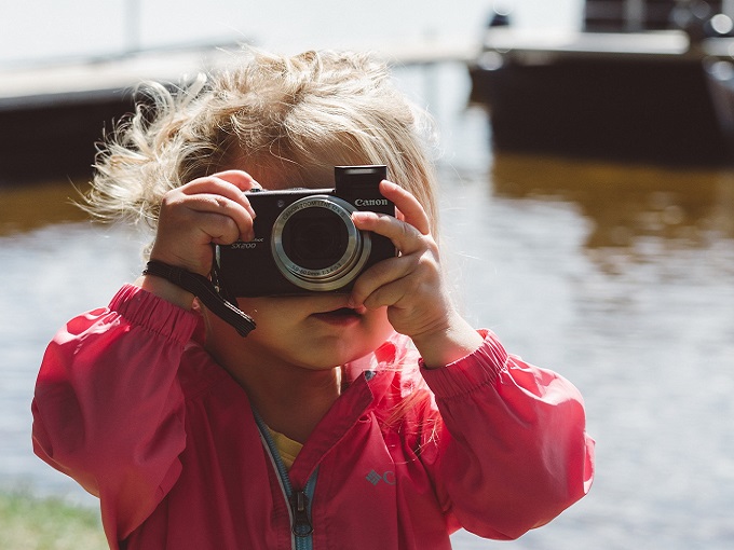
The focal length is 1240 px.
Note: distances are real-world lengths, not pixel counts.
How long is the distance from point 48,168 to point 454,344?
36.0 ft

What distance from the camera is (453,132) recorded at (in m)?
16.4

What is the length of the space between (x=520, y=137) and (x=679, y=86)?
222cm

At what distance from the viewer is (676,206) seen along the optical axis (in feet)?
32.8

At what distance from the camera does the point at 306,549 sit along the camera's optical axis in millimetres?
1507

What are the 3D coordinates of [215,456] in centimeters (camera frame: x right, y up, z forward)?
(-19, -23, 154)

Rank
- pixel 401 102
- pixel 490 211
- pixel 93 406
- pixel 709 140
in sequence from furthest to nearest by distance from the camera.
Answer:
pixel 709 140
pixel 490 211
pixel 401 102
pixel 93 406

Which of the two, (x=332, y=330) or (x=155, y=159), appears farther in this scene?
(x=155, y=159)

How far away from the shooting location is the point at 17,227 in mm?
9022

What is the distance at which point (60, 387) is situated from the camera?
1495 mm

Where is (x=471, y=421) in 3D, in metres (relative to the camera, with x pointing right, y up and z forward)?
(0.12, -0.17, 1.48)

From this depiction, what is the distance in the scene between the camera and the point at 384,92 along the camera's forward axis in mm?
1693

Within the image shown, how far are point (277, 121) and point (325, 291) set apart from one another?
271 mm

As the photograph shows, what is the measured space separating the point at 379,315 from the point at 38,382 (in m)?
0.43

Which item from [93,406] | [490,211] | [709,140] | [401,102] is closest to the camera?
[93,406]

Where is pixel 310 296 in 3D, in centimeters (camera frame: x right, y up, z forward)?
(-7, -3, 149)

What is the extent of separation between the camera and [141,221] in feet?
6.09

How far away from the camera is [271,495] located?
1.53 m

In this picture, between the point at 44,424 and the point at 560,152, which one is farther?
the point at 560,152

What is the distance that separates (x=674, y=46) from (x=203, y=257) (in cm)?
1300

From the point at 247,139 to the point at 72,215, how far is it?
8.11 metres

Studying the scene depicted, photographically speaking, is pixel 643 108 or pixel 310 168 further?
pixel 643 108

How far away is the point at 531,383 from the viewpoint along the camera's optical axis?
151cm
